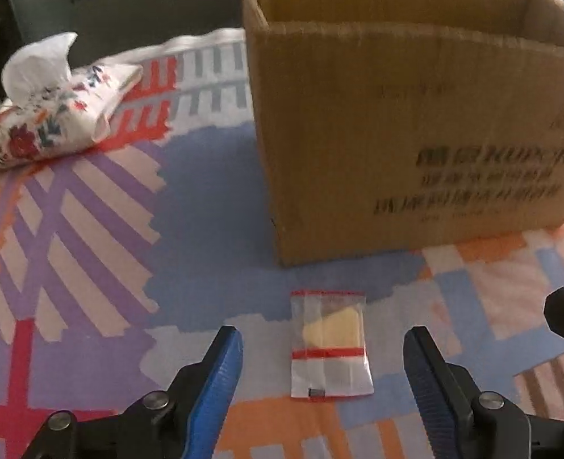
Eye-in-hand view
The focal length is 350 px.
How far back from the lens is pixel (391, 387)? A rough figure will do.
~6 inches
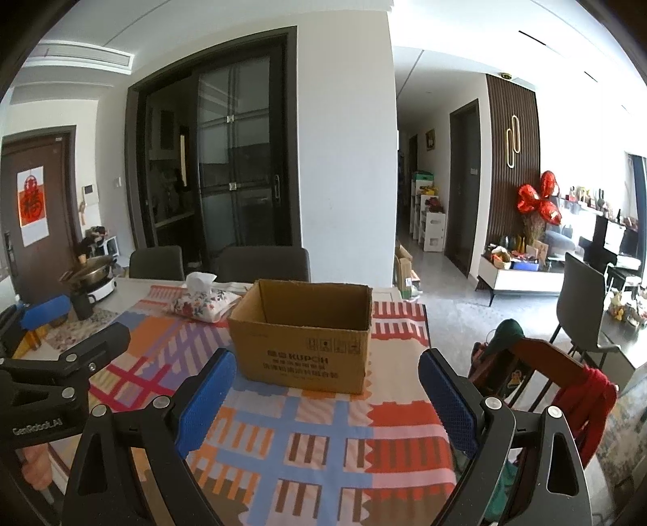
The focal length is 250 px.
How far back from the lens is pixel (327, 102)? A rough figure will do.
~47 inches
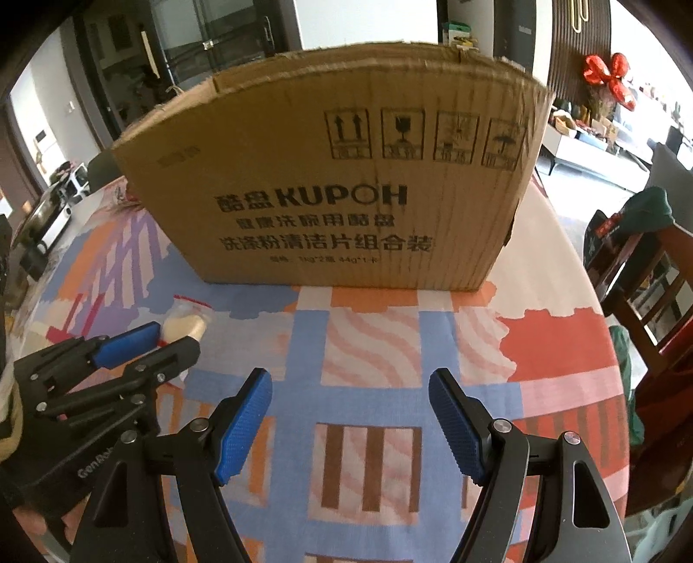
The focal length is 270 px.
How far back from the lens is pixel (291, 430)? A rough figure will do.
~6 inches
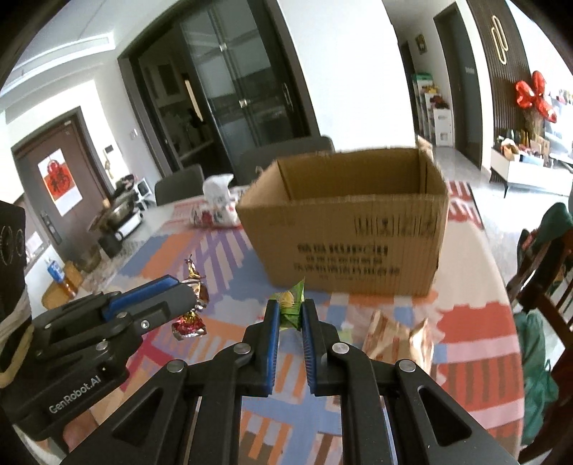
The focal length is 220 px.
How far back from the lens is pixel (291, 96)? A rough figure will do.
~47 inches
